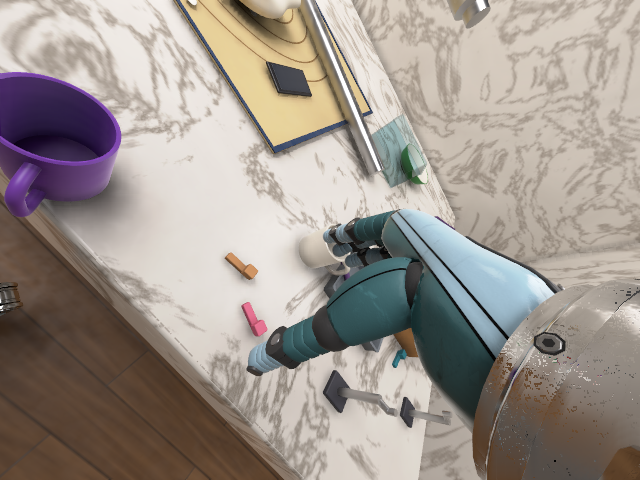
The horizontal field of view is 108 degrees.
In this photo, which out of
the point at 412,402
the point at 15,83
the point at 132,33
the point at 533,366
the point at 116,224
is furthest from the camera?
the point at 412,402

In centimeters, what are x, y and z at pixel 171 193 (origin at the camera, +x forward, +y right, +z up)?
(35.7, -22.7, 7.1)

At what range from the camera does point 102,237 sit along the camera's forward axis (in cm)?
28.7

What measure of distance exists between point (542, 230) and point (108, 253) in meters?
1.98

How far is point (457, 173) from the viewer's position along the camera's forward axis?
1488 millimetres

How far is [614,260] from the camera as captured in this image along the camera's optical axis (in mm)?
1244

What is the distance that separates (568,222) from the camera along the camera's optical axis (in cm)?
134.9

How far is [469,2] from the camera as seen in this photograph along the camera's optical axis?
0.54m

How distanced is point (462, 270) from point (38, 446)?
1.15 metres

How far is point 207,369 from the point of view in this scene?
0.33 metres

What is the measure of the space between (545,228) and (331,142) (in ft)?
4.97

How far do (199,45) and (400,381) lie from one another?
923mm

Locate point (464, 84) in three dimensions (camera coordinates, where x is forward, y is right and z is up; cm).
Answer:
(125.6, 77.6, 83.6)

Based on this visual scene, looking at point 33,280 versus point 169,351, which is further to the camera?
point 33,280

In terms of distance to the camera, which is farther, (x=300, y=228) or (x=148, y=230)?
(x=300, y=228)

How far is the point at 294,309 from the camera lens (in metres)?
0.46

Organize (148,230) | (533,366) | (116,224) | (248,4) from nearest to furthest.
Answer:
(533,366), (116,224), (148,230), (248,4)

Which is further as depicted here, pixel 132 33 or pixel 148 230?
pixel 132 33

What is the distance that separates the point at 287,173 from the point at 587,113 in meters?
1.51

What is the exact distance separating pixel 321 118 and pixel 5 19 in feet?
1.91

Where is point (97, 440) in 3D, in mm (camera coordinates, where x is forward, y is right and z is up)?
(721, -687, -619)

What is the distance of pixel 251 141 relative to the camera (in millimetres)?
499

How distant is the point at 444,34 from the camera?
3.919 feet
